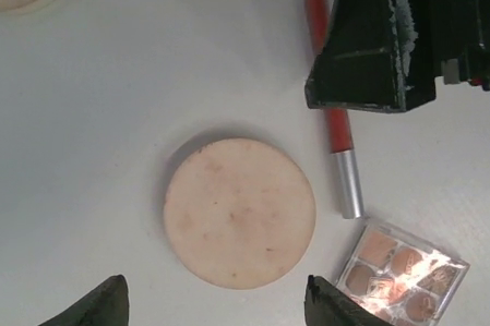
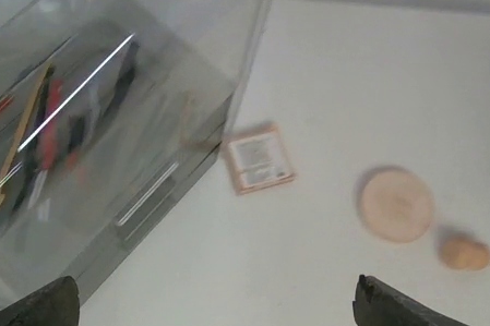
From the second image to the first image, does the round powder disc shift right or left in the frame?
Left.
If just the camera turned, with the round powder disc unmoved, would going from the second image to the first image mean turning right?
Yes.
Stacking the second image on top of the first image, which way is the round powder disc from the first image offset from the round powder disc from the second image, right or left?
Left.
